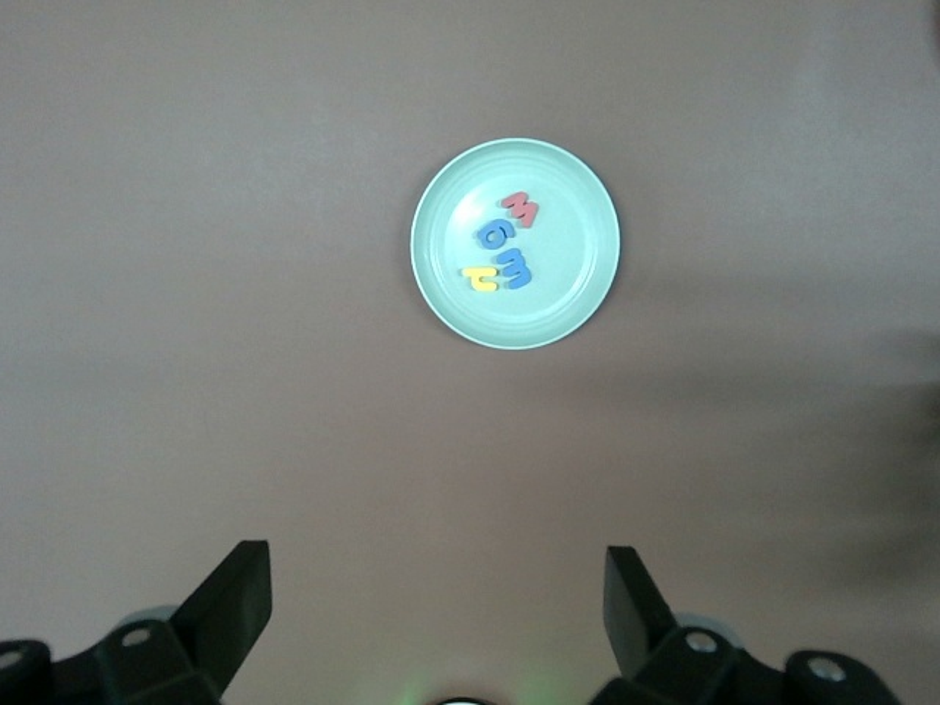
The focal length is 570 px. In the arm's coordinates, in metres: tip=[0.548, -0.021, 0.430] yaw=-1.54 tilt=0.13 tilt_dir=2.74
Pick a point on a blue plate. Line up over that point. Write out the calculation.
Blue plate: pixel (514, 228)
Spot straight below the gripper: (486, 335)
Error right in the image ≈ 0.029 m
Error up in the image ≈ 0.105 m
Image right, in the arm's axes = (cos(yaw), sin(yaw)) = (cos(-1.54), sin(-1.54)) = (0.031, -1.000)
Image up, in the arm's axes = (-sin(yaw), cos(yaw)) = (1.000, 0.031)
Move = error right · image right + error up · image up = 0.029 · (0.031, -1.000) + 0.105 · (1.000, 0.031) = (0.106, -0.026) m
New position = tip + move = (0.548, -0.021) + (0.106, -0.026) = (0.654, -0.047) m
Distance to move = √(0.106² + (-0.026)²) = 0.109 m
Already lined up (within 0.02 m)? 0.109 ≥ 0.02, so no
